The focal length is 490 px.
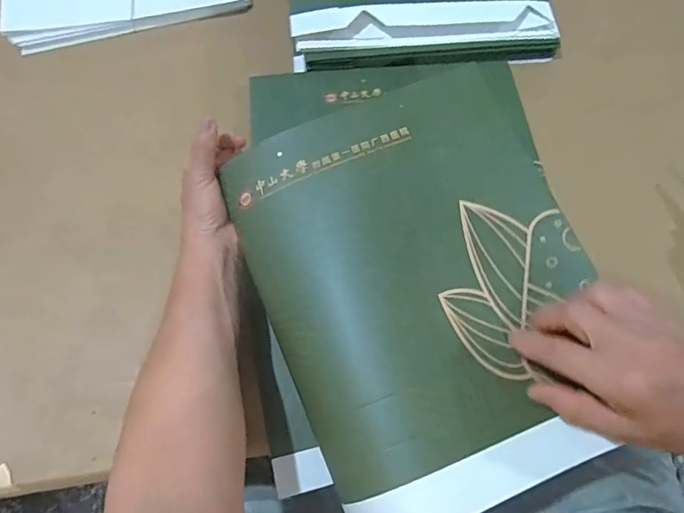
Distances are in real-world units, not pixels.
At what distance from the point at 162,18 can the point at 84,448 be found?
51.5cm

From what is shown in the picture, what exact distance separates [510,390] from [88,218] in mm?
461

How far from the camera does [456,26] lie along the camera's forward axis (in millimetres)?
591

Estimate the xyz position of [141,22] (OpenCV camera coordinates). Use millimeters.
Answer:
(-259, -304, 629)

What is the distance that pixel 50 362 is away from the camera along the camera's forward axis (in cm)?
47.5

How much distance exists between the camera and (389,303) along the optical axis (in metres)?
0.409

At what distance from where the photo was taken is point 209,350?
37.9 cm

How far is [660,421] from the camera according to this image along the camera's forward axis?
29.2cm

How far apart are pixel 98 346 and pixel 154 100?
31.2 cm

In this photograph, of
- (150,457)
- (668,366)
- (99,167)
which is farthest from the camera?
(99,167)

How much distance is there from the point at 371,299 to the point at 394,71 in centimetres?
31.8

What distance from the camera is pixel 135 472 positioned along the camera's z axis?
0.326 meters

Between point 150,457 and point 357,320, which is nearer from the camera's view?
point 150,457

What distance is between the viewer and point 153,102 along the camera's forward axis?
617 mm

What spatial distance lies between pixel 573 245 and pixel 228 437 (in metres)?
0.292

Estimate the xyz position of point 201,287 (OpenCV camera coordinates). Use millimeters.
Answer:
(-115, 25, 412)

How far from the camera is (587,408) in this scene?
1.047 feet

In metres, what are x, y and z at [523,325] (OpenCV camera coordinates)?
(0.134, 0.050, 0.365)

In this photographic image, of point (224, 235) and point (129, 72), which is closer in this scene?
point (224, 235)

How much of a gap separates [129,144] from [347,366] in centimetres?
39.3

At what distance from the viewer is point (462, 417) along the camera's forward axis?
14.78 inches

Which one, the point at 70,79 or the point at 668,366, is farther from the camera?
the point at 70,79

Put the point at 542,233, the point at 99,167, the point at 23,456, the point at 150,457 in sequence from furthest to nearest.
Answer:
the point at 99,167
the point at 23,456
the point at 542,233
the point at 150,457
